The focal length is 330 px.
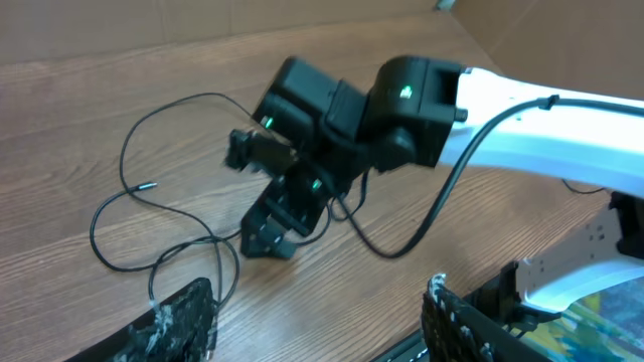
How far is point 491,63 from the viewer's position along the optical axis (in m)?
1.00

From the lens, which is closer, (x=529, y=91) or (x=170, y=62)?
(x=529, y=91)

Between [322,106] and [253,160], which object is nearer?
[322,106]

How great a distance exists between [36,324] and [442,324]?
1.863 feet

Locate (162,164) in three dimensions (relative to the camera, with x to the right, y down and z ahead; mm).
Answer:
(-288, -31, 584)

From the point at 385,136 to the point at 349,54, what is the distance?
0.67 metres

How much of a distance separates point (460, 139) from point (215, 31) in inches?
27.17

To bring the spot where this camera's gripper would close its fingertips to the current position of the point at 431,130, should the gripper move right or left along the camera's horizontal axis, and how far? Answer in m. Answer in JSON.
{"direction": "right", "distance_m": 0.080}

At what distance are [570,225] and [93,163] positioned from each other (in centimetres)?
100.8

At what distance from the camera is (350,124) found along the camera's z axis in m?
0.28

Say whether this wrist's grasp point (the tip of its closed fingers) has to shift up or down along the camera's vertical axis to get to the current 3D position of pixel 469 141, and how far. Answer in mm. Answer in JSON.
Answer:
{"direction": "up", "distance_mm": 64}

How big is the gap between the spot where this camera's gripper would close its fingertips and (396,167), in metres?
0.19

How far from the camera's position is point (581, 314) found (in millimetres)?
1017

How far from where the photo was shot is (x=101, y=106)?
0.61m

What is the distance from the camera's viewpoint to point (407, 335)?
0.55m

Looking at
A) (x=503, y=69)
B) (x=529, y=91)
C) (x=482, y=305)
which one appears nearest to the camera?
(x=529, y=91)

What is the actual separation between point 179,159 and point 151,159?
47mm

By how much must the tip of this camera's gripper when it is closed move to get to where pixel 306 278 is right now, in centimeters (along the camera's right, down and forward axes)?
(-2.7, 13.0, 46.0)

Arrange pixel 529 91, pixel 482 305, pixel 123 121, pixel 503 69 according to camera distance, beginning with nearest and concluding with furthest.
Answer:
pixel 529 91 → pixel 482 305 → pixel 123 121 → pixel 503 69

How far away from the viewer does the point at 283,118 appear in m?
0.28

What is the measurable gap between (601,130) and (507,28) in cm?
89.7

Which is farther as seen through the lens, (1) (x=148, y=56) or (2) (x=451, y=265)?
(1) (x=148, y=56)

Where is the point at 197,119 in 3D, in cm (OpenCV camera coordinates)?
(-24.8, -12.4, 64.6)

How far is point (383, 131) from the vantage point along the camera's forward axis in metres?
0.25

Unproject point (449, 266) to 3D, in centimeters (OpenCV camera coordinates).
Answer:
(24.5, 16.6, 63.4)

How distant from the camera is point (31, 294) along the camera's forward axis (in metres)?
0.45

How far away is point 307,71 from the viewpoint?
27.4cm
